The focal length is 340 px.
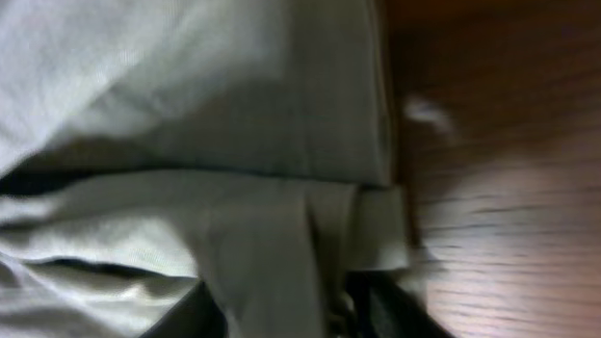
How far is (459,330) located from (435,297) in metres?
0.017

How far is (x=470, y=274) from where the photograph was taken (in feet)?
0.311

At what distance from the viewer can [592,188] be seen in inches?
2.73

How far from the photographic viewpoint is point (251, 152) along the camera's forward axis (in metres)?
0.093

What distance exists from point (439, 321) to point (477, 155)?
6.6 centimetres

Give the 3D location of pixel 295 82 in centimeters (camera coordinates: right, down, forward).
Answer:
(-0.1, -2.0, 7.7)

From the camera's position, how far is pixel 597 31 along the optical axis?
5.5 centimetres

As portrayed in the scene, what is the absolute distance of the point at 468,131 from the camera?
7.1 centimetres

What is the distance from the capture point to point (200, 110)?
0.090 m

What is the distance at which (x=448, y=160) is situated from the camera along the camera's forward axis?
77 mm

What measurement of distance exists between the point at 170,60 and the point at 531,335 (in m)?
0.128

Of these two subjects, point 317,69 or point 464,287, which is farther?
point 464,287

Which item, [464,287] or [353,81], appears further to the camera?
[464,287]

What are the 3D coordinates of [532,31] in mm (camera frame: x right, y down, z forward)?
(40, -23, 58)

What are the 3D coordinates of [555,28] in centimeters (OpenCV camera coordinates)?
(4.2, -2.3, 5.7)

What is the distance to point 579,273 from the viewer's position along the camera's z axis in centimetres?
8.2

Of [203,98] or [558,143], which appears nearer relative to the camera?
[558,143]

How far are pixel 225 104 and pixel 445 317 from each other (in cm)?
9.6

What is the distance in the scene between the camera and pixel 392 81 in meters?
0.072

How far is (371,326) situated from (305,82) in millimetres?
59

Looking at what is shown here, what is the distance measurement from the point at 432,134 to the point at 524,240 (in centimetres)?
3.6
